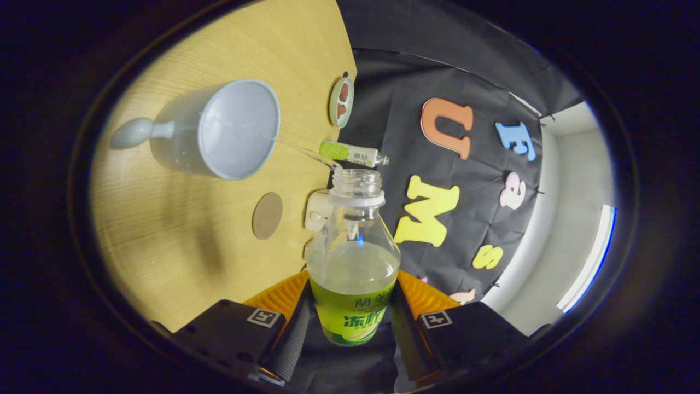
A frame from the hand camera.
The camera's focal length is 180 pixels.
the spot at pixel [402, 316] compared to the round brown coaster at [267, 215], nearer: spot at pixel [402, 316]
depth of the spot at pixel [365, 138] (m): 0.72
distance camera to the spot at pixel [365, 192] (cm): 10
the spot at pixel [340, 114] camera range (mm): 606
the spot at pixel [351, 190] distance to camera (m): 0.10
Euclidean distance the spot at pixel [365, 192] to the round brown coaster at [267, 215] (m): 0.34
